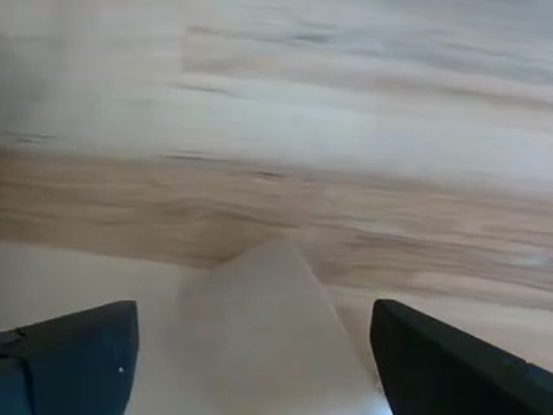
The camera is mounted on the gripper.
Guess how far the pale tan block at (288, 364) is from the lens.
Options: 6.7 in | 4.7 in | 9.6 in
4.7 in
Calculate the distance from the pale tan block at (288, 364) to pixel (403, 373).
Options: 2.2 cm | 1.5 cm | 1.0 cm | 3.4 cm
3.4 cm
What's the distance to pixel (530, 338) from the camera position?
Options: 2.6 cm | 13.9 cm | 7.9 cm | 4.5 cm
13.9 cm
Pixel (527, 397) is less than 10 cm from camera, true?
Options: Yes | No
Yes
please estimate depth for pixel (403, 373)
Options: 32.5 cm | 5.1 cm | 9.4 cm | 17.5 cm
9.4 cm
